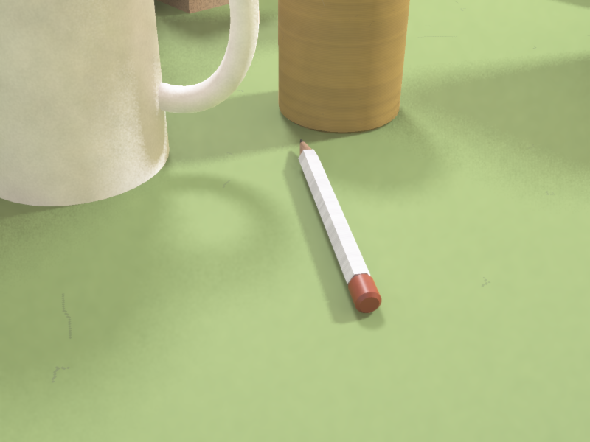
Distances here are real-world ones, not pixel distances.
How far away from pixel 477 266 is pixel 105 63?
134mm

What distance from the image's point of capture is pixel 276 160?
0.28 m

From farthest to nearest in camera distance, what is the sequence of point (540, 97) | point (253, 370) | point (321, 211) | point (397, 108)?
point (540, 97) > point (397, 108) > point (321, 211) > point (253, 370)

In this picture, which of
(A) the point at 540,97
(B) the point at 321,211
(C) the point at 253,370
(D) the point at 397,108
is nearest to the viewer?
(C) the point at 253,370

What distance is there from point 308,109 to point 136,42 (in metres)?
0.08

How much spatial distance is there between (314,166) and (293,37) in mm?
58

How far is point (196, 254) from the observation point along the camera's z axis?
0.22m

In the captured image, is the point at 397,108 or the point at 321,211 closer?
the point at 321,211

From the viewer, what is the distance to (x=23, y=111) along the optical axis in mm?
226

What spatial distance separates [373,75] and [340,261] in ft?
0.32

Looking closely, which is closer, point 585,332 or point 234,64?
point 585,332

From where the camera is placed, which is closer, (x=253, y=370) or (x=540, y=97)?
(x=253, y=370)

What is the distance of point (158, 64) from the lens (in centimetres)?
25.4

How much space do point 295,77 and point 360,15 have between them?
0.124ft

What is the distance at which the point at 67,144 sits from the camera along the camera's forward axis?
23.4 cm

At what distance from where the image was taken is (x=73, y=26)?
215 mm

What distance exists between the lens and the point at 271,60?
36.1cm

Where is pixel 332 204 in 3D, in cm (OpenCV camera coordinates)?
(1.2, -0.6, 23.5)

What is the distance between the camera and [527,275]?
0.22 metres

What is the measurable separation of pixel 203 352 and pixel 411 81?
0.656ft

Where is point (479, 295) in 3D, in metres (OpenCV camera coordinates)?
(0.054, 0.022, 0.208)

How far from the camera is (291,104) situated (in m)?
0.30

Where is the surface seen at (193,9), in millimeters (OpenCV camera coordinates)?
(-61, -127, 423)
